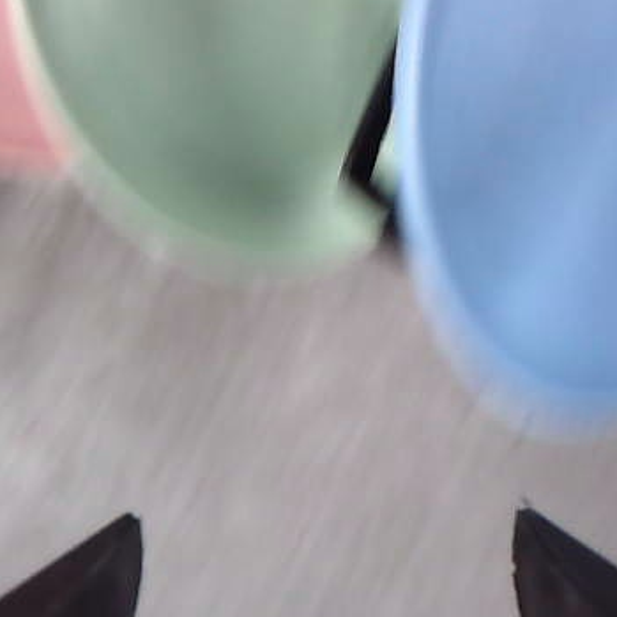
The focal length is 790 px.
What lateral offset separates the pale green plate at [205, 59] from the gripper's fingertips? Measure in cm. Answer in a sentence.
Seen from the wrist camera, the pale green plate at [205, 59] is offset from the fingertips by 5cm left.
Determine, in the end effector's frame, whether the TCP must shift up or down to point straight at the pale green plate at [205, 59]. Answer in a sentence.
To aim directly at the pale green plate at [205, 59], the end effector must shift, in its own frame, up.
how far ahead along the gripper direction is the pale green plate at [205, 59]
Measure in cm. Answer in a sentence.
Along the tool axis, the pale green plate at [205, 59] sits beyond the tool tip by 24cm.
